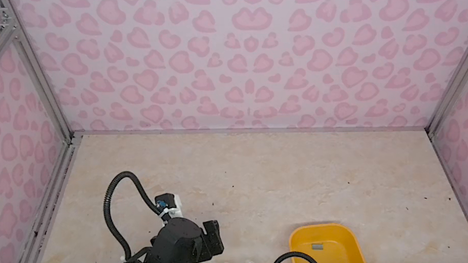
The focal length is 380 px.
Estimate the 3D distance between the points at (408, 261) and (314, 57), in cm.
59.1
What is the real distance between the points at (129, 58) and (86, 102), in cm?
22.8
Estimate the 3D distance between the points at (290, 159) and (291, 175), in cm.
5.9
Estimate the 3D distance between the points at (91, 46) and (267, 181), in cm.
61.3
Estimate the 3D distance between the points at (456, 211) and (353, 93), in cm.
44.0
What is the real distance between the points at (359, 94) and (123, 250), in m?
0.864
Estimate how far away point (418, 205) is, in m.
1.057
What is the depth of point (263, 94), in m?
1.170
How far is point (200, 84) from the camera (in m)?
1.133
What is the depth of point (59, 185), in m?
1.132
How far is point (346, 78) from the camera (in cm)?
112.8
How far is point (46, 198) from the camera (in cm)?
113.2
